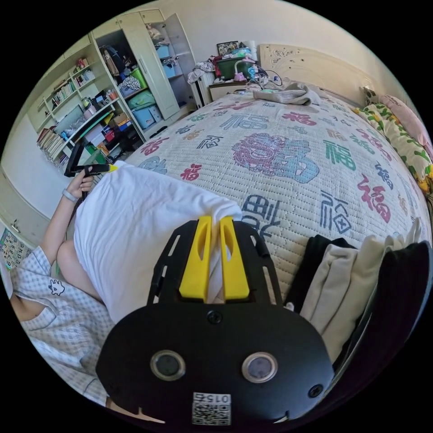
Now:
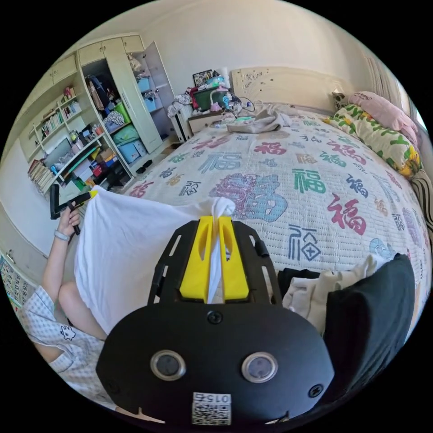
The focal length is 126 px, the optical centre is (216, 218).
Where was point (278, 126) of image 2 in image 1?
[308, 100]
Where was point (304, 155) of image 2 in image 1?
[334, 132]
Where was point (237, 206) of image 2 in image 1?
[263, 163]
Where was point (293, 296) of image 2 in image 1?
[332, 265]
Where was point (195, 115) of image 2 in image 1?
[216, 83]
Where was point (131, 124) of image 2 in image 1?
[147, 89]
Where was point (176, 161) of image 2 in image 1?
[195, 120]
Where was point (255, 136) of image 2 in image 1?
[283, 105]
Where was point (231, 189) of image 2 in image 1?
[257, 146]
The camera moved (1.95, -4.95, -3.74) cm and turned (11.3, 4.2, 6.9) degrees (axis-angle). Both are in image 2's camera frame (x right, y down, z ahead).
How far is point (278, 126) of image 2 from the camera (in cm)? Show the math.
Match in image 1: (308, 100)
Lens distortion: too large to triangulate
Depth by eye ~ 55.5 cm
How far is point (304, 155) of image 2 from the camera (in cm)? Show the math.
Match in image 1: (334, 132)
Lens distortion: too large to triangulate
Depth by eye ~ 38.0 cm
